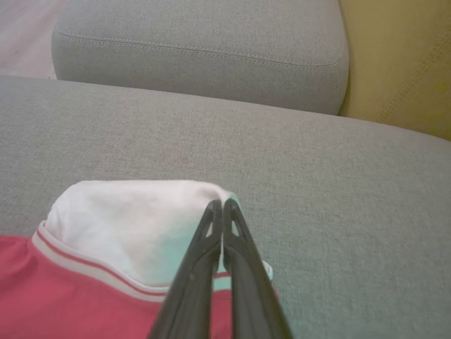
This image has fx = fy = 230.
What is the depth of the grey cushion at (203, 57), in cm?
42.0
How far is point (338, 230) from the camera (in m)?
0.19
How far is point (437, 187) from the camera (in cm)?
22.0
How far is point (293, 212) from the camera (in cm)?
19.3
